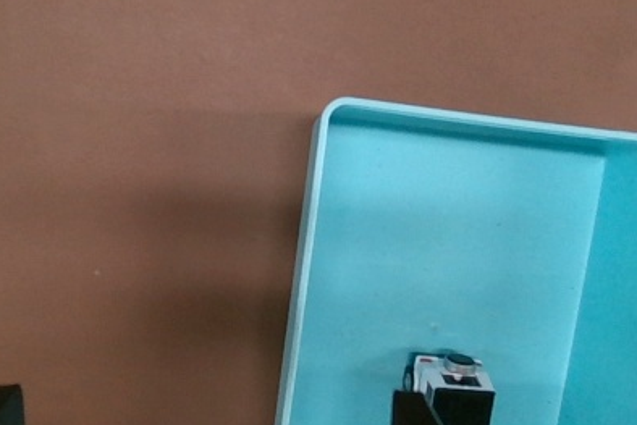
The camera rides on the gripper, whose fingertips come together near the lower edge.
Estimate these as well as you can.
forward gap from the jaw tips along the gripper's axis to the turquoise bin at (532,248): 31 cm
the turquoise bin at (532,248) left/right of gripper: right
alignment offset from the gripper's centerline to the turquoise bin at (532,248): 22 cm to the right, 3 cm down
